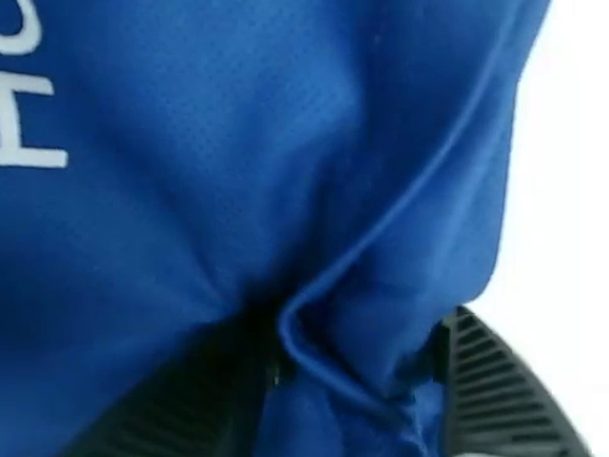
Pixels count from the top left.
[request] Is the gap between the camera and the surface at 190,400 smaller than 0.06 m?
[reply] no
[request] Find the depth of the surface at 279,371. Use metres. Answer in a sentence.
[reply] I'd say 0.123 m.
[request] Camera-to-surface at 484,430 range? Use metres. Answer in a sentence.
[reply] It's about 0.088 m away.
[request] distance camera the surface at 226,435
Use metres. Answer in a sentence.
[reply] I'd say 0.092 m.
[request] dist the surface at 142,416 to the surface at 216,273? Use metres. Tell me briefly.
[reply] Somewhere around 0.033 m.
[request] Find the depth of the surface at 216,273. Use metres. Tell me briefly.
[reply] Depth: 0.116 m.
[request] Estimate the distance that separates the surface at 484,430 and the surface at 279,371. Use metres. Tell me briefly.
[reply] About 0.049 m.
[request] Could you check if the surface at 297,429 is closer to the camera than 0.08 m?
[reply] no
